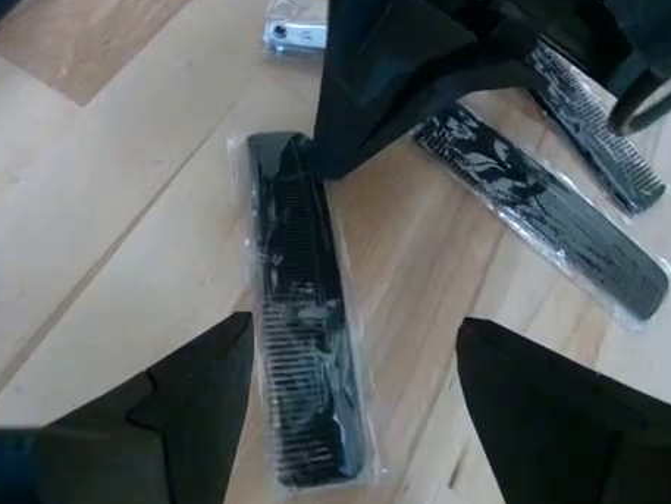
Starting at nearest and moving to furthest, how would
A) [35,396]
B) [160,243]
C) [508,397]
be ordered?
[508,397] < [35,396] < [160,243]

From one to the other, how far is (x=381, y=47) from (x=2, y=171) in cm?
13.3

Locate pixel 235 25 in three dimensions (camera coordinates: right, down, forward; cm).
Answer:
(-4.3, -9.7, 20.1)

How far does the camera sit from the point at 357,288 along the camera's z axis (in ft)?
0.573

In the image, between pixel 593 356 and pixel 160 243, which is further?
pixel 593 356

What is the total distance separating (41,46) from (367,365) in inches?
6.70

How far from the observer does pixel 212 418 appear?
76mm

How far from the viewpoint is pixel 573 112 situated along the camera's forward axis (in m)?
0.233

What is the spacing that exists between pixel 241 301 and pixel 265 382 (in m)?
0.028

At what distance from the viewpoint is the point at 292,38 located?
0.657ft

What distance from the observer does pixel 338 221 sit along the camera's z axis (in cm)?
18.2

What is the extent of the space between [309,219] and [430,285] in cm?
5.3

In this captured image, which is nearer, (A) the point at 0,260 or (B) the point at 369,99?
(A) the point at 0,260

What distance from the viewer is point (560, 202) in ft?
0.700

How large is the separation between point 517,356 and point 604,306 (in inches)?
5.57

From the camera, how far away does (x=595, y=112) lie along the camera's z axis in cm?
23.7

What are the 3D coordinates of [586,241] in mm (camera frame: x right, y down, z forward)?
(108, -4, 210)

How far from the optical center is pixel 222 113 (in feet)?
0.606

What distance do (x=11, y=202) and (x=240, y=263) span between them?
0.258 feet

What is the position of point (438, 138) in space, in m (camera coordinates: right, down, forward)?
(0.044, -0.049, 0.207)

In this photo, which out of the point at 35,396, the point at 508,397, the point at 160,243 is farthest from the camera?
the point at 160,243

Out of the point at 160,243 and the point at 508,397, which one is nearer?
the point at 508,397

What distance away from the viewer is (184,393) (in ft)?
0.216
